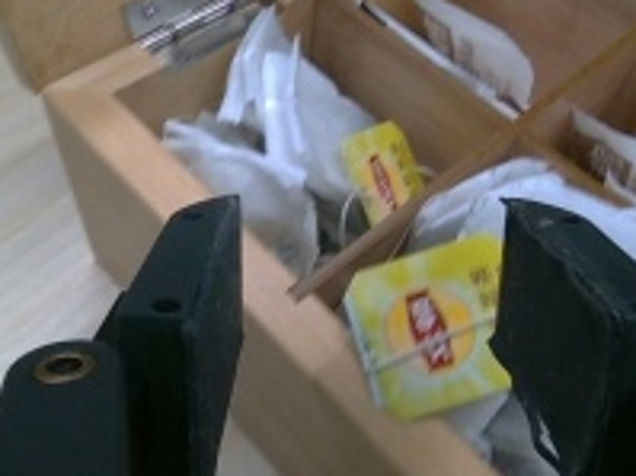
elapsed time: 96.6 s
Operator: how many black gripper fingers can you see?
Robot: two
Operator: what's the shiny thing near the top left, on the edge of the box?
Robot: it's a metal hinge.
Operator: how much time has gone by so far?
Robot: 96.6 seconds have gone by.
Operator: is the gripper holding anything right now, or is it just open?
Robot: nothing clearly held, it looks open
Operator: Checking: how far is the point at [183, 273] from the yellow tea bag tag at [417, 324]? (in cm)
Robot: 6 centimetres
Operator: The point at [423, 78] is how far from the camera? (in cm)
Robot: 18 centimetres
